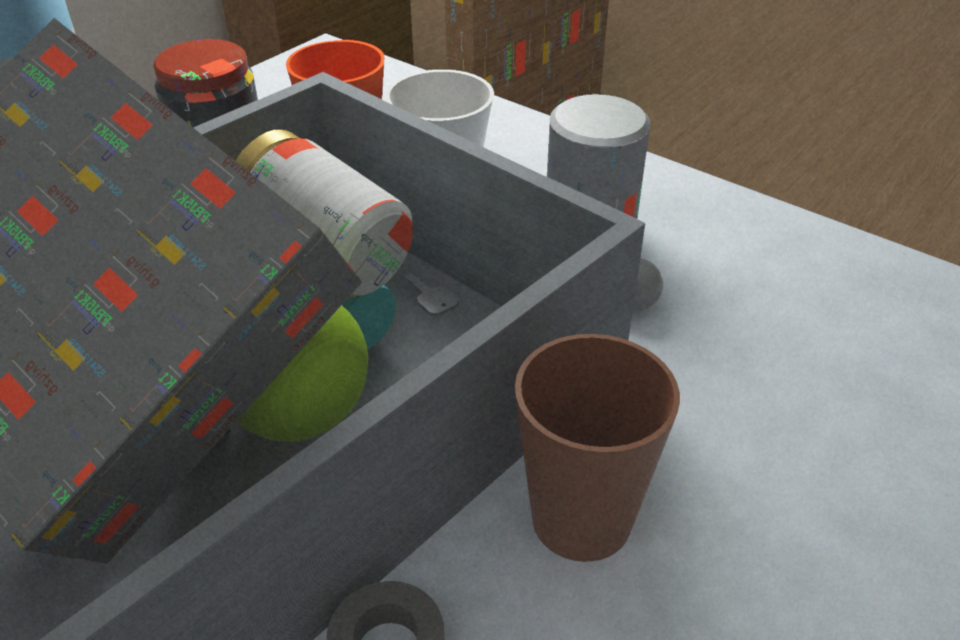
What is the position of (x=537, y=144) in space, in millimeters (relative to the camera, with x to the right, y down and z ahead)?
(54, -166, 837)

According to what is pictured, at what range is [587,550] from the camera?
1.591 feet

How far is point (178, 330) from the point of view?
15.22 inches

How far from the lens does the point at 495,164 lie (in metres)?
0.583

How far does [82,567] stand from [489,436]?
9.29 inches

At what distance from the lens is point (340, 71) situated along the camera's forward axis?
2.609 feet

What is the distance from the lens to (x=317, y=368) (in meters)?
0.451

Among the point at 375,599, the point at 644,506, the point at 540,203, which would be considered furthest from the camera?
the point at 540,203

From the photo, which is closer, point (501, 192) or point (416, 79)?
point (501, 192)

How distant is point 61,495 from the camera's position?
1.212 feet

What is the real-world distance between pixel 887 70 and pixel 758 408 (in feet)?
9.180

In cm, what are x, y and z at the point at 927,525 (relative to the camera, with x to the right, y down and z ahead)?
(25.8, 11.9, 51.2)

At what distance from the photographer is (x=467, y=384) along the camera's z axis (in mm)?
460

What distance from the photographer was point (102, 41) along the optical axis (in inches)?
89.67

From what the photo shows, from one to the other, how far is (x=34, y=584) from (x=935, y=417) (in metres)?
0.551

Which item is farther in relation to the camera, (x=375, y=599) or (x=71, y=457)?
(x=375, y=599)

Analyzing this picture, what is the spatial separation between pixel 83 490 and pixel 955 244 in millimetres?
2316
